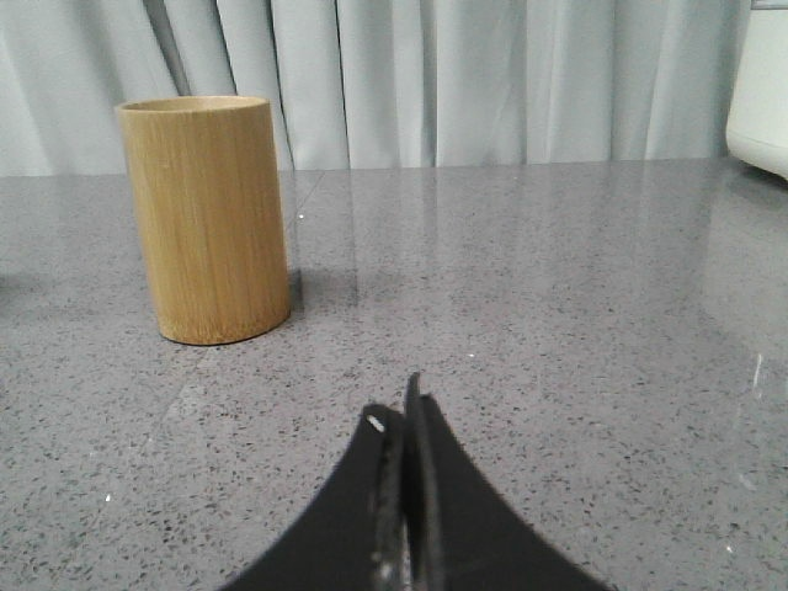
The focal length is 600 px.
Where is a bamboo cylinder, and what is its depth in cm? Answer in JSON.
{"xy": [201, 156], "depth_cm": 30.9}
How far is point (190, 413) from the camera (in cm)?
28.8
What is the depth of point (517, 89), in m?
0.716
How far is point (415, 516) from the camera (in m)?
0.089
